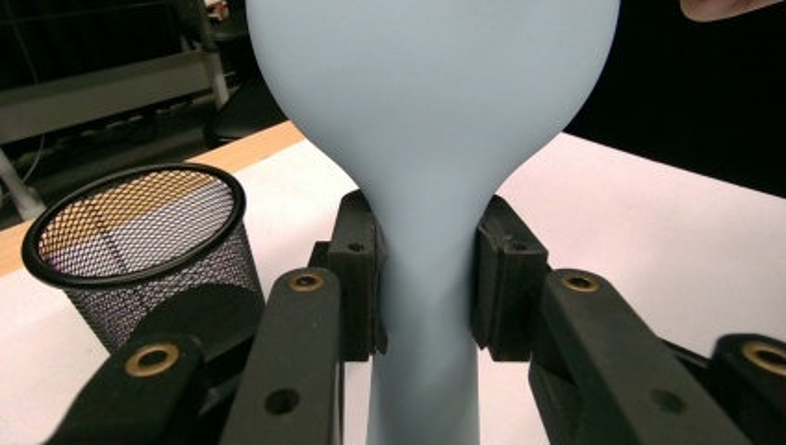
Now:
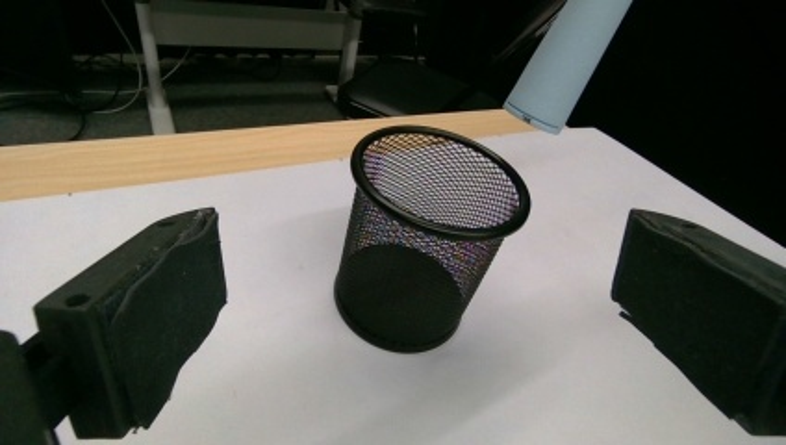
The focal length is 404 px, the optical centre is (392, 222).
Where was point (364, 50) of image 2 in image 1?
[238, 81]
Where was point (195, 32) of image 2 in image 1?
[40, 118]
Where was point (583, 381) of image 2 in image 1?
hidden
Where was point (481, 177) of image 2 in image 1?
[216, 196]
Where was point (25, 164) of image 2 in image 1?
out of view
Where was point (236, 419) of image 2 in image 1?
out of view
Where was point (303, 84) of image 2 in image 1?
[186, 133]
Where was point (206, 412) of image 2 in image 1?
out of view
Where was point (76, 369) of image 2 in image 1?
on the gripper
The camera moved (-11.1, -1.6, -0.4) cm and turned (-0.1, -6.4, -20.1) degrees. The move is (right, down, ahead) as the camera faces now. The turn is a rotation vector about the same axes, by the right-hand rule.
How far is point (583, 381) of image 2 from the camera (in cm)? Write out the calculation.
Same point in image 1: hidden, so can't triangulate
Depth by eye ≈ 24.4 cm
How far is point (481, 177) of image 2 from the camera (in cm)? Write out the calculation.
Same point in image 1: (216, 196)
Lens distortion: small
Without the rotation = (216, 196) rotated by (0.1, 6.4, 20.1) degrees = (285, 147)
Shift in x = 285 - 481 = -196 px
Pixels from centre = 285 - 392 = -107 px
Depth = (focal length * move right - pixels from centre * move ahead) / shift = (404 * (-11.1) - (-107) * (-0.4)) / (-196) = (-4484.4 - 42.8) / (-196) = -4527.2 / (-196) = 23.1 cm
